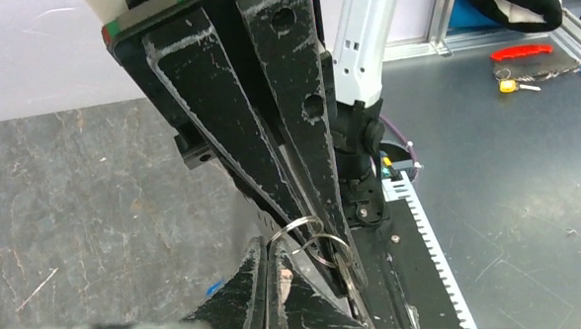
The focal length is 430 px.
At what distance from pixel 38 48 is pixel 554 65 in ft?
2.958

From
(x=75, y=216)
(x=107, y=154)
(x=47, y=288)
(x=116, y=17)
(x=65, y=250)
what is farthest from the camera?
(x=107, y=154)

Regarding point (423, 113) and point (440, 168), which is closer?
point (440, 168)

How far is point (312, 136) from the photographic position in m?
0.152

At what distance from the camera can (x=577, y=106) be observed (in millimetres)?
710

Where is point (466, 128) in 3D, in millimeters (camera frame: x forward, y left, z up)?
(687, -276, 55)

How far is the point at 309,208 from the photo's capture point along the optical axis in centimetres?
16.1

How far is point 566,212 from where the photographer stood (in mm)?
569

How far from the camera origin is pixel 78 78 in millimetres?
784

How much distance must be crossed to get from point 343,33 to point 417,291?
1.020ft

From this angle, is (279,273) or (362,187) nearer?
(279,273)

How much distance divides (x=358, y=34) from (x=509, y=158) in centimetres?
32.7

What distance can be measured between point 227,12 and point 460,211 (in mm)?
525

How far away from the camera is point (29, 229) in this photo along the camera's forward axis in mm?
596

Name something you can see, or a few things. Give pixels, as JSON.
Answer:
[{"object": "blue key", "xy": [213, 288]}, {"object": "keyring", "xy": [312, 241]}]

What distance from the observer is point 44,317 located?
1.652 ft

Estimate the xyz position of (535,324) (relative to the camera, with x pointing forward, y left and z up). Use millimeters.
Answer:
(472, -271, -178)

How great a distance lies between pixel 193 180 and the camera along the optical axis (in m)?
0.646
